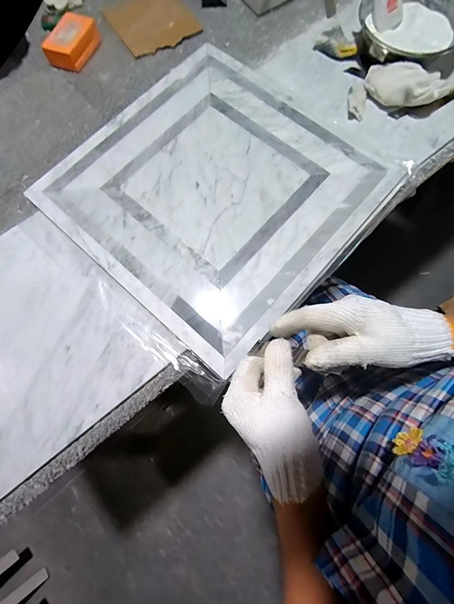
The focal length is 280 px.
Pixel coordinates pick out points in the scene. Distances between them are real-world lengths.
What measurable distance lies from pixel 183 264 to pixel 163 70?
0.40 metres

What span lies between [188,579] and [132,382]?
3.488 ft

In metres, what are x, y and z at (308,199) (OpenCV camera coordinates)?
(0.116, -0.145, 0.404)

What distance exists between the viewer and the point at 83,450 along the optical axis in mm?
347

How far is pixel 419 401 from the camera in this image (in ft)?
0.83

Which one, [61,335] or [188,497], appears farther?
[188,497]

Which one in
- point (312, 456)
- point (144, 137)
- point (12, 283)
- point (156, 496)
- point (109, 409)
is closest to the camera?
point (312, 456)

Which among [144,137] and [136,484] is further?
[136,484]

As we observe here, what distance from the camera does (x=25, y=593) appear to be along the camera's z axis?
3.063ft

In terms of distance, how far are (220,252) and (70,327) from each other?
223mm

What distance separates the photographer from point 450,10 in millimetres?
466

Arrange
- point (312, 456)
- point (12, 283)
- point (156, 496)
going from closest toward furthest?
point (312, 456)
point (12, 283)
point (156, 496)

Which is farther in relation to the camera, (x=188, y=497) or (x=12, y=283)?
(x=188, y=497)

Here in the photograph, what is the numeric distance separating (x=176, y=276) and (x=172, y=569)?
1142 mm

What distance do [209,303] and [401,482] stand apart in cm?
25.6

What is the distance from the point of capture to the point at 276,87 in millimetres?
468

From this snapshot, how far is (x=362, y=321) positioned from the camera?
0.854ft

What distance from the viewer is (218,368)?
34.6cm

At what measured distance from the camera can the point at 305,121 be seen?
17.52 inches

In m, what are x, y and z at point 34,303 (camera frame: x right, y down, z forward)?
(-0.263, 0.002, 0.388)

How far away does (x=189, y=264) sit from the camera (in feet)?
1.25

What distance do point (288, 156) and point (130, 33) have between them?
41.9 cm

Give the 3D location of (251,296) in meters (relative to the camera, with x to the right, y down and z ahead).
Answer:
(0.031, -0.007, 0.367)
